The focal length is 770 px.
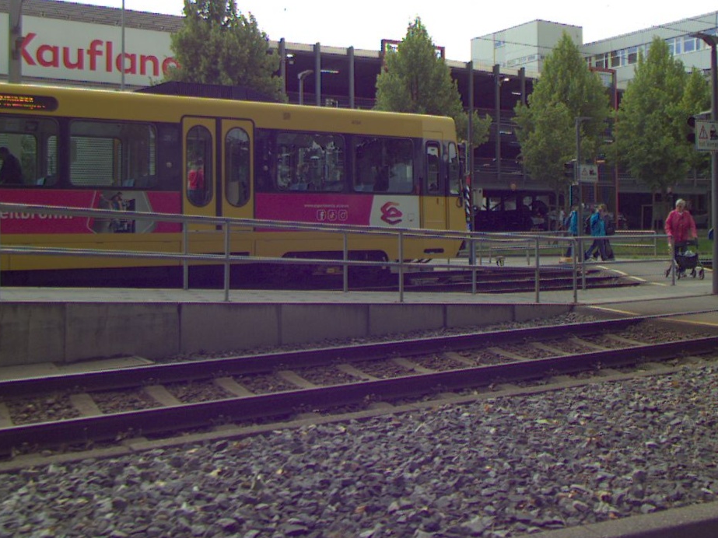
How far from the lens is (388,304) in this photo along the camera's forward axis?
9574 mm

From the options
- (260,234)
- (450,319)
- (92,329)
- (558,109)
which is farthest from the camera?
(558,109)

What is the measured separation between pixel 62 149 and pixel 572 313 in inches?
333

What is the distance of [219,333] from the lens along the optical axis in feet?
27.5

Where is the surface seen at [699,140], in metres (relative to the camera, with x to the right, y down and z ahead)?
(5.60, -2.05, 12.83)

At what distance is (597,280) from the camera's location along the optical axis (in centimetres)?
1563

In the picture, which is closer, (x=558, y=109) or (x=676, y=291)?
(x=676, y=291)

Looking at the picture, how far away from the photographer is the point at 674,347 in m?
8.44

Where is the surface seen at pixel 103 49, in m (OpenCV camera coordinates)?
(-13.08, -10.79, 37.78)

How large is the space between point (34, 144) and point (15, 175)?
3.74 ft

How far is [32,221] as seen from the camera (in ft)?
40.5

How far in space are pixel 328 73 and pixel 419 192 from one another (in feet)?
131

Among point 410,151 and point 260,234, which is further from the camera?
point 410,151

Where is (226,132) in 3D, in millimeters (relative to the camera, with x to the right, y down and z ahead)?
(-2910, -2865, 16446)

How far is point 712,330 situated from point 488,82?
50896 millimetres

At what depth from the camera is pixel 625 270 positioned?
18187 millimetres

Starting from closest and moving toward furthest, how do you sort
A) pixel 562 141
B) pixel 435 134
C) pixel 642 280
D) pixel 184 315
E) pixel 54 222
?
pixel 184 315 → pixel 54 222 → pixel 642 280 → pixel 435 134 → pixel 562 141

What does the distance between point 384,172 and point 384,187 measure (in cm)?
36

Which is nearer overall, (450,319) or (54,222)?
(450,319)

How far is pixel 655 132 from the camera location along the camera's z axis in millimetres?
41106

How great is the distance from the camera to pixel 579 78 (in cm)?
4347

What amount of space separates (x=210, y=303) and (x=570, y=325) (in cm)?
447

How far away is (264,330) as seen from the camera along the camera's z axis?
28.5 feet
